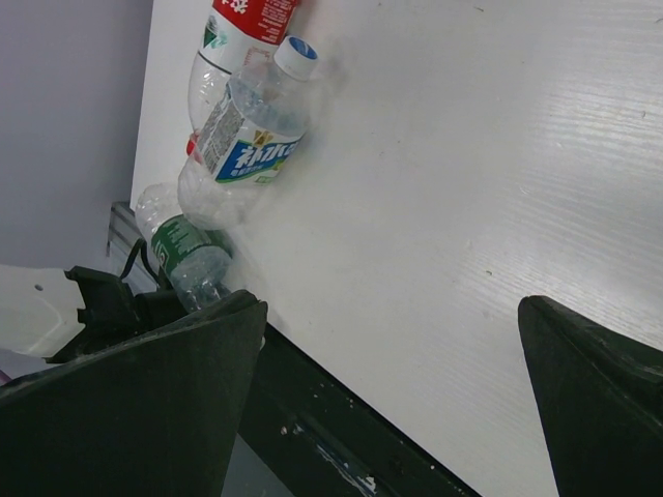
Query: Looking across the image horizontally, which side of the gripper fingers is the bottle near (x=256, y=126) on?
Result: left
Query: Does a move to the right take the gripper toward the white cap near (x=295, y=57)?
Result: no
